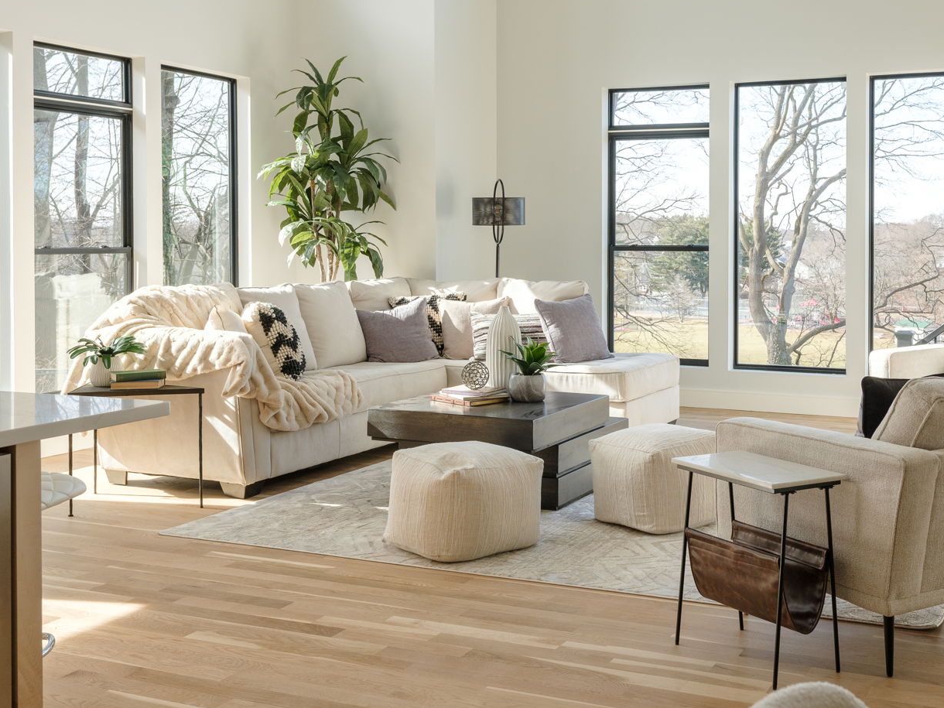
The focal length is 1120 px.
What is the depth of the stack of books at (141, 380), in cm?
508.2
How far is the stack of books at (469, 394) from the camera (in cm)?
508.2
